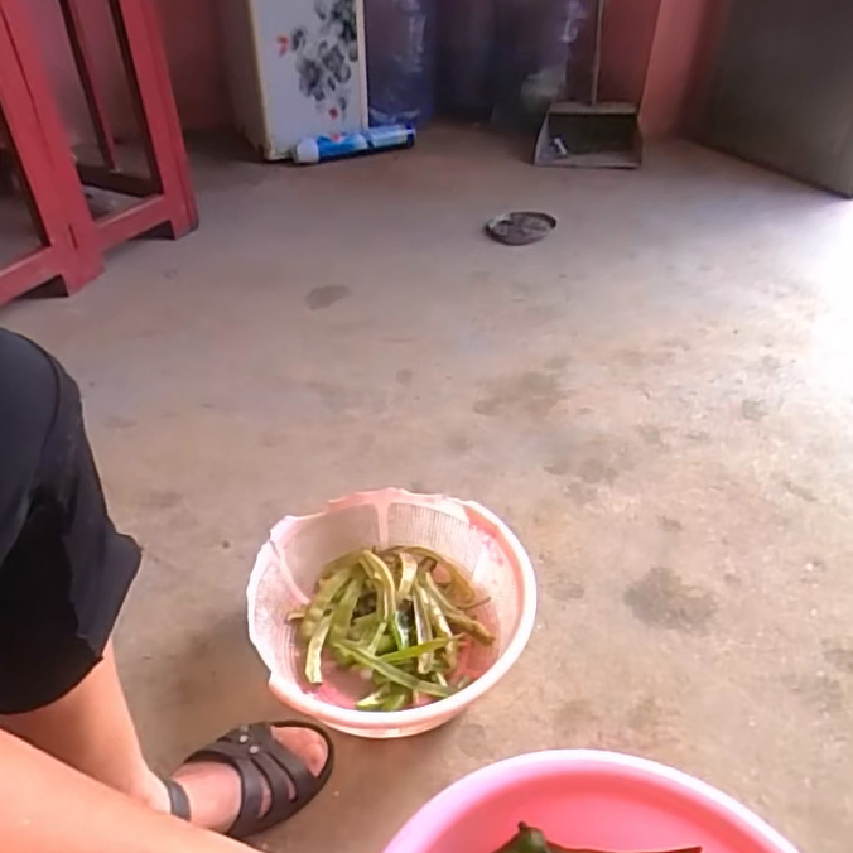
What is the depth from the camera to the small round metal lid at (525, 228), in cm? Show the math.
Edges: (484, 230), (556, 226)
Actual span parallel to the image plane ≈ 15.8 cm
Span in the image = √((556 - 484)² + (230 - 226)²) = 72 px
Focal length ≈ 720 px
Depth = focal length · actual span / span in the image = 720 · 15.8 / 72 = 158.0 cm
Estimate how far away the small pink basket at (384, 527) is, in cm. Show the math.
Edges: (246, 610), (537, 610)
Actual span parallel to the image plane ≈ 30.4 cm
Span in the image = 537 - 246 = 291 px
Depth = focal length · actual span / span in the image = 720 · 30.4 / 291 = 75.2 cm
